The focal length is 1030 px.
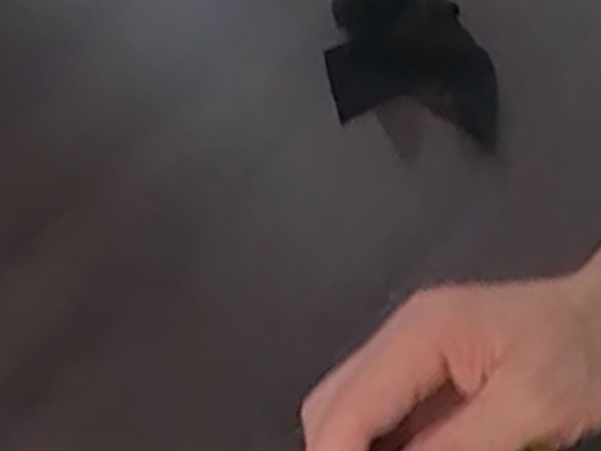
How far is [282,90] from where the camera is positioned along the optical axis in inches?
22.15

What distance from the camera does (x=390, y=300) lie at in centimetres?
47.4

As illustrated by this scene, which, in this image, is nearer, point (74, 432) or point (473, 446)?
point (473, 446)

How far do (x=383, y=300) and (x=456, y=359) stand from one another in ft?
0.42

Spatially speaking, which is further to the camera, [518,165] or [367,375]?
[518,165]

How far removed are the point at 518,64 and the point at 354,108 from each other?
0.325 ft

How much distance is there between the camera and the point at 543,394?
0.33 m

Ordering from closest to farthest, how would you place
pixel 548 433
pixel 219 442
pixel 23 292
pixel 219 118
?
pixel 548 433 → pixel 219 442 → pixel 23 292 → pixel 219 118

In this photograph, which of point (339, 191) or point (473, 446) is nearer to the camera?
point (473, 446)

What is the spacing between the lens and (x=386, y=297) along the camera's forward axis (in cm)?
47.4

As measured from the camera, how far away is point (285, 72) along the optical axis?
574 mm

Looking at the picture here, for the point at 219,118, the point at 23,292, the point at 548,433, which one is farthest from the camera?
the point at 219,118

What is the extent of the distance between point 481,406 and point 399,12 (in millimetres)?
311

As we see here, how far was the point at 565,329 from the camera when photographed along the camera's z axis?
1.137ft

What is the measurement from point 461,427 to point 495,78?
0.28 meters

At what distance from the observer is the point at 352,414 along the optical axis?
347mm

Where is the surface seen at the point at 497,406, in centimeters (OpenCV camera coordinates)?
(6.6, 6.1, 33.9)

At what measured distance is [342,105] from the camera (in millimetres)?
554

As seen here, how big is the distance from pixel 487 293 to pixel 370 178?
17.4 centimetres

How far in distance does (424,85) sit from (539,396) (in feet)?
0.87

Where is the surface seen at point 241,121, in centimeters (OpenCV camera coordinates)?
(-3.1, -5.5, 54.8)

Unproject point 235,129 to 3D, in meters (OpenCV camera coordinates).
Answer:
(-0.034, -0.050, 0.543)

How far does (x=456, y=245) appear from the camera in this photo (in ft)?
1.60
